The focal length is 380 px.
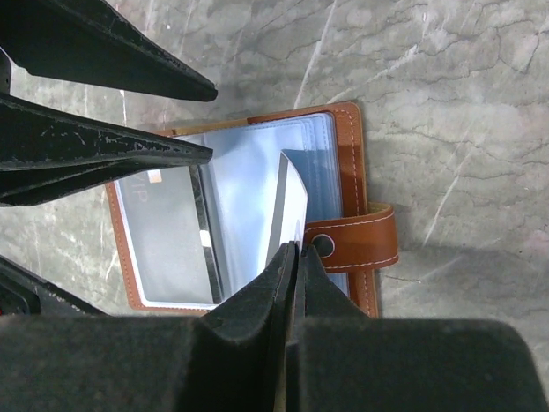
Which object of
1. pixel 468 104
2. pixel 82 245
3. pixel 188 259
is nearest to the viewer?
pixel 468 104

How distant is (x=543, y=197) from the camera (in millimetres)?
121

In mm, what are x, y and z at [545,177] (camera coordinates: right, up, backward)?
(91, 10, -119)

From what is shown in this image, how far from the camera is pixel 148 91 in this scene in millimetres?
176

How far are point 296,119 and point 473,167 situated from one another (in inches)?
2.94

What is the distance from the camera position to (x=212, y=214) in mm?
201

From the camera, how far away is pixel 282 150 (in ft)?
0.563

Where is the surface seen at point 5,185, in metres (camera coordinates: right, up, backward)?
(-0.094, 0.007, -0.144)

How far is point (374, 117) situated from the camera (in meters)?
0.150

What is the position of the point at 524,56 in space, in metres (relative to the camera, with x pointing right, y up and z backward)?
(0.081, 0.049, -0.115)

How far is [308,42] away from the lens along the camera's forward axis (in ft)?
0.526

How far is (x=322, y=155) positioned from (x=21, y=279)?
0.363 metres

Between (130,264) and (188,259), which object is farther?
(130,264)

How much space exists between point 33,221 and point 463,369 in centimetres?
39.5

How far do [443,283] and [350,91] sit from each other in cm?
8.7

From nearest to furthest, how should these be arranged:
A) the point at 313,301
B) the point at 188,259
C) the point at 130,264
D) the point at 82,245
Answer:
the point at 313,301
the point at 188,259
the point at 130,264
the point at 82,245

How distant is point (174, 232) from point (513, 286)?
0.541 ft

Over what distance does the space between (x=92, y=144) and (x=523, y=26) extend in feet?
0.472

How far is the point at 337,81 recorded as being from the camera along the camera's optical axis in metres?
0.157

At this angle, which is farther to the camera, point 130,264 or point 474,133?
point 130,264

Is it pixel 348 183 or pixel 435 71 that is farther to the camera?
pixel 348 183

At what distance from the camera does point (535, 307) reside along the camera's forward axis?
129mm

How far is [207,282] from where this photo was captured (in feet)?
0.695
